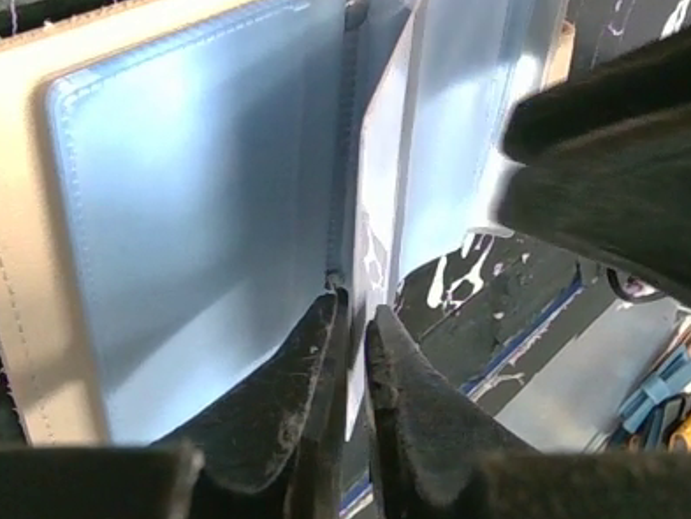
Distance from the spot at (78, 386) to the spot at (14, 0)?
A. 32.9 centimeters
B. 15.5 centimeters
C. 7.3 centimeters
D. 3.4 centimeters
C. 7.3 centimeters
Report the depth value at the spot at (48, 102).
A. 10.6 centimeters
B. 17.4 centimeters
A. 10.6 centimeters
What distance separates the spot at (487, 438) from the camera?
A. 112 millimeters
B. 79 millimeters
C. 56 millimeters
B. 79 millimeters
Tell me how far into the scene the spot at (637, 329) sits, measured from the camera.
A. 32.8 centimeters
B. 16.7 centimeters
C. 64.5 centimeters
C. 64.5 centimeters
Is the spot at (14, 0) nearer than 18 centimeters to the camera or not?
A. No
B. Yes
B. Yes
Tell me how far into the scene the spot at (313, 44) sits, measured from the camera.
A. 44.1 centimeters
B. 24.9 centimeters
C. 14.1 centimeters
C. 14.1 centimeters
